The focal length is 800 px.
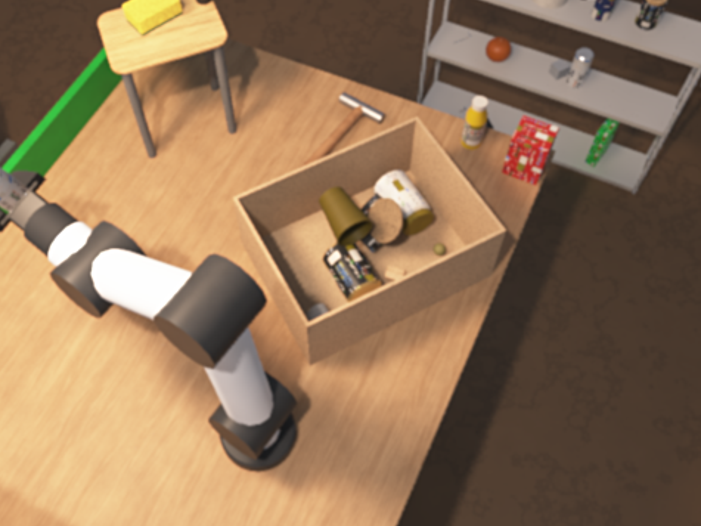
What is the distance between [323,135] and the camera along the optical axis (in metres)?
1.770

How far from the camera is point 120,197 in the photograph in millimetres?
1681

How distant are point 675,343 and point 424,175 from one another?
4.258 ft

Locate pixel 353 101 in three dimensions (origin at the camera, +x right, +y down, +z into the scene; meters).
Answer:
(0.007, -0.362, 1.785)

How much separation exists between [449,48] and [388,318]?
1.505m

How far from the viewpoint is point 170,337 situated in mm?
1043

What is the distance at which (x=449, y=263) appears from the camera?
1.443 meters

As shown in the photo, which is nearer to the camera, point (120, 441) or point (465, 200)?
point (120, 441)

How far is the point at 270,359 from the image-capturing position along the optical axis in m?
1.503

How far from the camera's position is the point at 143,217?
1.656 meters

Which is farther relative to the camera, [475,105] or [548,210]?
[548,210]

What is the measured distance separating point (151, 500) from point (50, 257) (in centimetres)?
46.7

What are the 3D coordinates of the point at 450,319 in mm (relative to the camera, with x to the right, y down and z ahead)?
(190, 108, 1551)

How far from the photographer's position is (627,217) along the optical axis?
9.118 feet

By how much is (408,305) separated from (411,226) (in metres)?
0.177

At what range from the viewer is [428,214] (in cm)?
159.3

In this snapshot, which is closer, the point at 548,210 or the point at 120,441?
the point at 120,441
